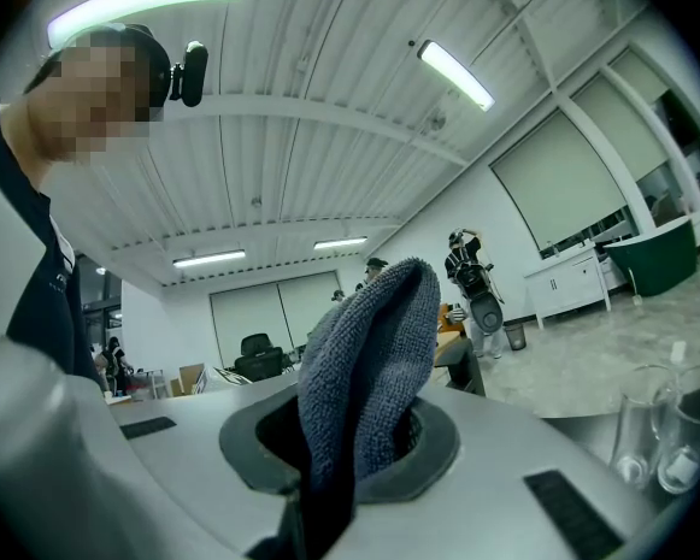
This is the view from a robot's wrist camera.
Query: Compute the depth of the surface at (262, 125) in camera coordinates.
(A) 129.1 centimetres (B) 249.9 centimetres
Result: (A) 129.1 centimetres
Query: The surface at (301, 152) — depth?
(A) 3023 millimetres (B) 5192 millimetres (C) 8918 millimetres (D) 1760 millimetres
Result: (D) 1760 millimetres
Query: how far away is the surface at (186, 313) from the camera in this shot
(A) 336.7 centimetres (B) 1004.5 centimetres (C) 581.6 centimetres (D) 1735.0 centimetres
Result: (A) 336.7 centimetres
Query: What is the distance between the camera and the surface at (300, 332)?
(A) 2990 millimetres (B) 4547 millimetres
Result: (B) 4547 millimetres
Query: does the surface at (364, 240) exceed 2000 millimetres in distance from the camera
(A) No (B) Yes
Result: (B) Yes
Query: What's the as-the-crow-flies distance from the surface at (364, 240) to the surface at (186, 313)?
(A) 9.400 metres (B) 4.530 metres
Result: (B) 4.530 metres
